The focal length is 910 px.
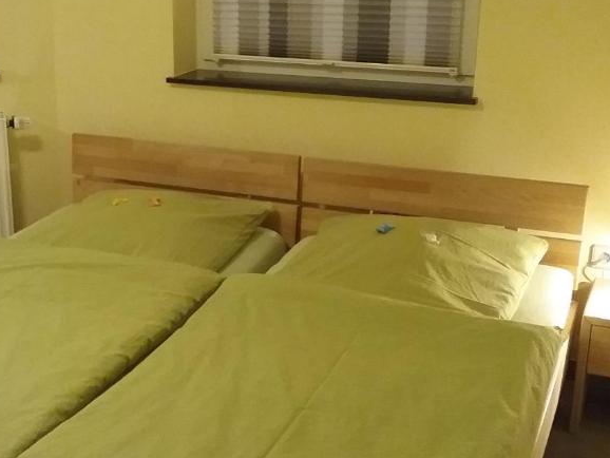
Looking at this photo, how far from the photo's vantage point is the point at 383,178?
326 centimetres

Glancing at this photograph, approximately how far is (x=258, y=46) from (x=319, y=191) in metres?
0.68

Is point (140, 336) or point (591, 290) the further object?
point (591, 290)

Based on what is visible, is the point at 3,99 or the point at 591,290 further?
the point at 3,99

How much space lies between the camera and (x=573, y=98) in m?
3.06

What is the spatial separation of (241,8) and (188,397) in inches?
76.3

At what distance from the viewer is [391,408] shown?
6.95ft

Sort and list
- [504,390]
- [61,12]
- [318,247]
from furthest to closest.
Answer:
[61,12] > [318,247] > [504,390]

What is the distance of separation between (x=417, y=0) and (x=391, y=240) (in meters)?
0.97

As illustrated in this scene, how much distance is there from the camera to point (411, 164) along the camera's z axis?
131 inches

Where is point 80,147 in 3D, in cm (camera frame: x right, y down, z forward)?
(-92, -33, 366)

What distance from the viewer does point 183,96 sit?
140 inches

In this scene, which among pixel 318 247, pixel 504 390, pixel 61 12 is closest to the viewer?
pixel 504 390

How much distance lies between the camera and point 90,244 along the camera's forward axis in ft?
10.1

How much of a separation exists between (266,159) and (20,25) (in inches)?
46.4

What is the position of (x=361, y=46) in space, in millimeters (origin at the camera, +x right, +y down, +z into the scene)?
(212, -689, 3471)

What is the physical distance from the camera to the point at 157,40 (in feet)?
11.6

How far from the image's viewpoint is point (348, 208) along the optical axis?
11.0 ft

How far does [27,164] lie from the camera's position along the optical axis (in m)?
3.77

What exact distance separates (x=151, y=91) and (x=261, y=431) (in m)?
1.94

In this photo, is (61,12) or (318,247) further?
(61,12)

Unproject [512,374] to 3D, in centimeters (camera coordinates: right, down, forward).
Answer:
(50, 35, 228)

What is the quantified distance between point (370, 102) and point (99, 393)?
1579 millimetres
